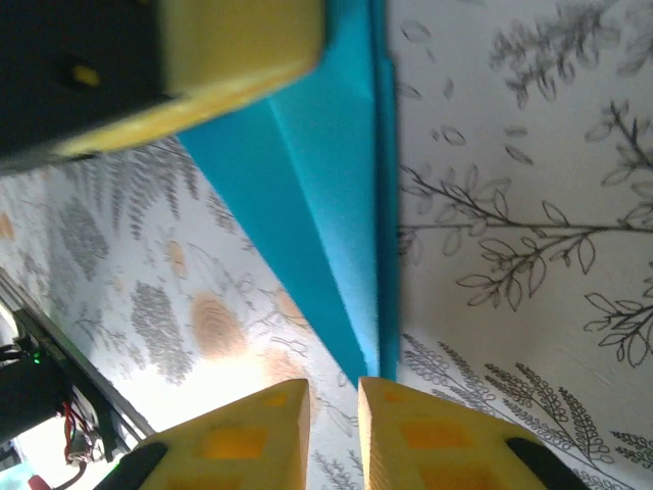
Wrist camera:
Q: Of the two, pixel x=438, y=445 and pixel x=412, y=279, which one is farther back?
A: Pixel x=412, y=279, by depth.
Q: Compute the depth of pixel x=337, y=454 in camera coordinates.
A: I'd estimate 5.6in.
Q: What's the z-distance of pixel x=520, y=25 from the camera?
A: 2.9in from the camera.
